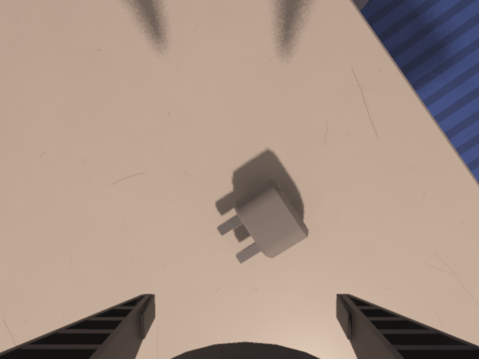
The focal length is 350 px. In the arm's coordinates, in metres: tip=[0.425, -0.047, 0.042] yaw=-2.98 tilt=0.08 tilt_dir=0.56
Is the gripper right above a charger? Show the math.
Charger: pixel (266, 221)
Spot straight below the gripper: (254, 238)
Offset right in the picture ~ 0.008 m
Offset up in the picture ~ 0.011 m
Picture right, in the arm's axes = (cos(yaw), sin(yaw)) = (cos(-2.98), sin(-2.98)) = (-0.987, -0.161)
Picture up, in the arm's axes = (-sin(yaw), cos(yaw)) = (0.161, -0.987)
Move = offset right * picture right + offset up * picture up = 0.008 * (-0.987, -0.161) + 0.011 * (0.161, -0.987) = (-0.006, -0.012) m
Target = tip + move = (0.425, -0.047) + (-0.006, -0.012) = (0.419, -0.059) m
Distance to move = sqrt((-0.006)**2 + (-0.012)**2) = 0.013 m
Lined up (within 0.02 m)? 0.013 < 0.02, so yes
